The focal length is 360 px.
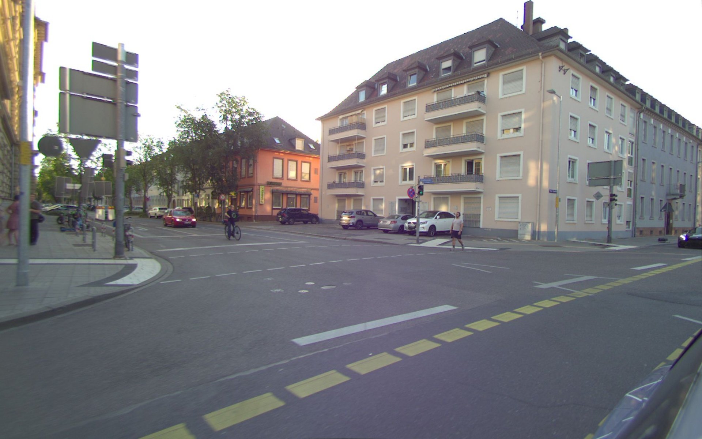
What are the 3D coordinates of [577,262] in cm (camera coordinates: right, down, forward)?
(781, 155, 1225)

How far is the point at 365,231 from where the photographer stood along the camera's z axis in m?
27.4

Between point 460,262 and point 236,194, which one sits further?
point 236,194

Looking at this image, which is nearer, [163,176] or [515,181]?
[515,181]

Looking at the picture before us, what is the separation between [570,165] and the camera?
77.6ft

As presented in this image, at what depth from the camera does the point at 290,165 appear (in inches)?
1759

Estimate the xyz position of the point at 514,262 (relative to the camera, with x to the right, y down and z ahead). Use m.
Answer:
(5.49, 1.49, 11.85)

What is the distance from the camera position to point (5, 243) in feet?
41.4

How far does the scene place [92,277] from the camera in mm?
7943

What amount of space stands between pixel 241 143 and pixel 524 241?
30.2 meters

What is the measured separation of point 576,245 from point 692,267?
827 centimetres

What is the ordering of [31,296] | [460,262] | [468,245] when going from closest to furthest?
1. [31,296]
2. [460,262]
3. [468,245]

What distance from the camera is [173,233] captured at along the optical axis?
22.5 metres

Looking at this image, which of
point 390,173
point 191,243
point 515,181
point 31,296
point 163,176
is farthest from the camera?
point 163,176

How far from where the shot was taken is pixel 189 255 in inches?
493

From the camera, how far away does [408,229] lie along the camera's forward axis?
79.1ft

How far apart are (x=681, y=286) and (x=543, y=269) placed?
3.11 metres

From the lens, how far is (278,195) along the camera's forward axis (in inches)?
1812

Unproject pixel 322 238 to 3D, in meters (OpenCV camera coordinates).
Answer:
(-1.43, 1.36, 22.06)

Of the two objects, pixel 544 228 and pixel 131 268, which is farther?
pixel 544 228

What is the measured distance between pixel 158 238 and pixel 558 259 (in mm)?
18521

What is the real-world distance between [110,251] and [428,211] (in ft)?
61.6

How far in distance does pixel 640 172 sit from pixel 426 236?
22.9m
